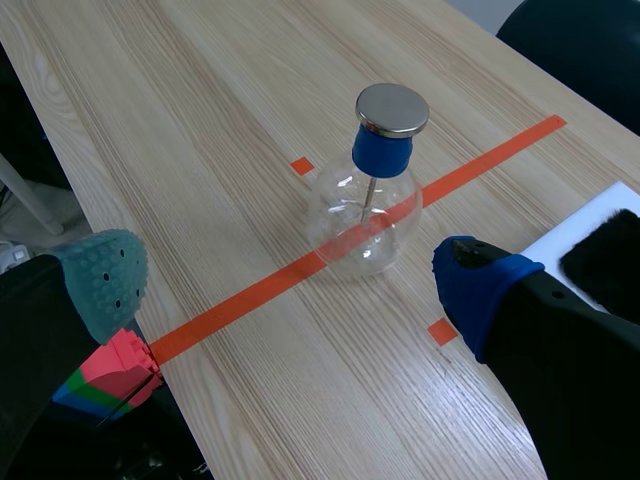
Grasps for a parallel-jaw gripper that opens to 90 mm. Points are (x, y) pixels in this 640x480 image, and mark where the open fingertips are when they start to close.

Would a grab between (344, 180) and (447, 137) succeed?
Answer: Yes

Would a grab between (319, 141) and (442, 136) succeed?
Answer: Yes

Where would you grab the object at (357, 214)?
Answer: [[340, 127], [419, 166]]

